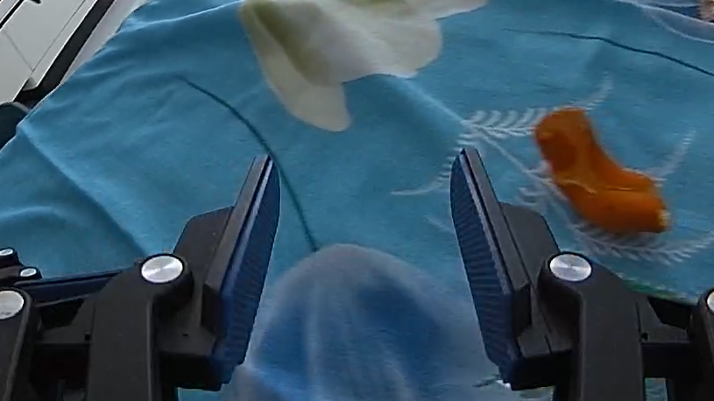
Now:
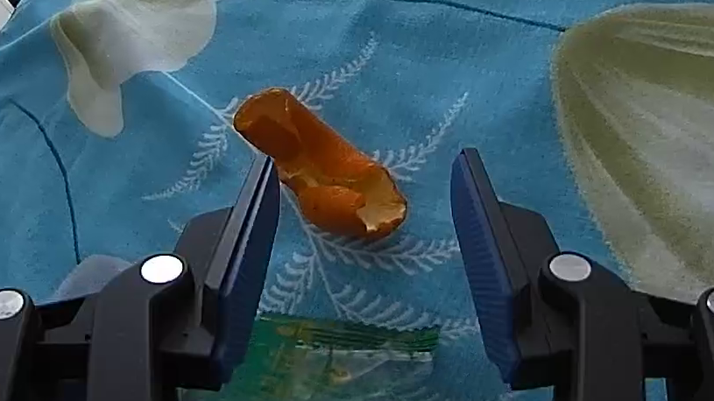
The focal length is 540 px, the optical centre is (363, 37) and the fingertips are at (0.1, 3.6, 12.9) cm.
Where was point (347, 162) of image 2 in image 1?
[622, 174]
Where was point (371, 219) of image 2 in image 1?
[656, 218]
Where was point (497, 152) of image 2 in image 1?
out of view
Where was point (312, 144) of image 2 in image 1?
[593, 158]
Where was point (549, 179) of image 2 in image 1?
out of view
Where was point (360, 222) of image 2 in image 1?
[659, 222]
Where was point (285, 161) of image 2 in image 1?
[560, 170]
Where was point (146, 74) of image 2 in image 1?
[381, 77]
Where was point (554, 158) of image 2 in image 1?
out of view
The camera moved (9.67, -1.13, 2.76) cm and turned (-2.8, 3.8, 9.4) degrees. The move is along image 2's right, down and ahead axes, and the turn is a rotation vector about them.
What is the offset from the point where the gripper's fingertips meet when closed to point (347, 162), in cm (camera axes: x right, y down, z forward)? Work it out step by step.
Same point in image 1: (622, 174)
Lens distortion: too large to triangulate
Depth by eye ≈ 16.3 cm
Right of the camera = (x - centre x) × depth / focal length = (347 - 363) × 16.3 / 540 = -0.5 cm
Down from the camera = (y - centre y) × depth / focal length = (162 - 37) × 16.3 / 540 = 3.8 cm
From the fingertips = (right, down, depth) - fingertips = (-0.5, 3.8, 16.3) - (0.1, 3.6, 12.9) = (-0.6, 0.2, 3.4) cm
Would the fingertips close on that exact spot? no
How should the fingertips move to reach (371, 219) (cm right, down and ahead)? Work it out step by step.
Same point in image 1: (656, 218)
Lens distortion: too large to triangulate
Depth by eye ≈ 14.1 cm
Right of the camera = (x - centre x) × depth / focal length = (371 - 363) × 14.1 / 540 = 0.2 cm
Down from the camera = (y - centre y) × depth / focal length = (219 - 37) × 14.1 / 540 = 4.8 cm
From the fingertips = (right, down, depth) - fingertips = (0.2, 4.8, 14.1) - (0.1, 3.6, 12.9) = (0.1, 1.2, 1.2) cm
Would the fingertips close on that exact spot? maybe
